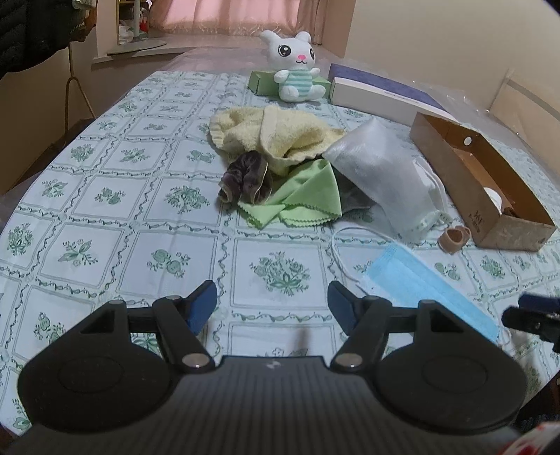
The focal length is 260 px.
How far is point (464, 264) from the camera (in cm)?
26.6
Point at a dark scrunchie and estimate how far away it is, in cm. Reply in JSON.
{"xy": [245, 179], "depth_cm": 25.9}
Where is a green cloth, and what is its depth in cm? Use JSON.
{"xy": [301, 200], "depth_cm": 27.8}
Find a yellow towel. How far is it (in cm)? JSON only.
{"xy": [277, 135], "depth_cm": 26.4}
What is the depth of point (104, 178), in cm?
28.7
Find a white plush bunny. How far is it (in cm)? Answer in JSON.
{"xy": [296, 67], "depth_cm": 49.1}
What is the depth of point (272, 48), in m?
0.47
